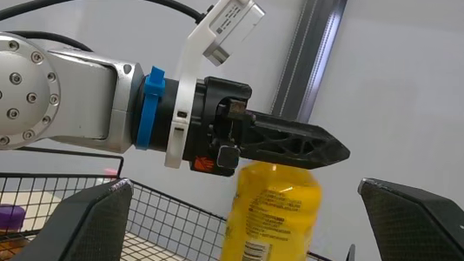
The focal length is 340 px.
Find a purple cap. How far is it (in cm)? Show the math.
Position in the image: (7, 217)
Endpoints: (5, 230), (9, 205)
Apparent span = sqrt((9 - 5)^2 + (230 - 205)^2) = 25 px
Real span: about 2.7 cm
Depth = focal length * real span / apparent span = 340 * 2.7 / 25 = 36.7 cm
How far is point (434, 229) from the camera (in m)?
0.070
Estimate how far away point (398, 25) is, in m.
0.704
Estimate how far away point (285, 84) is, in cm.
77.0
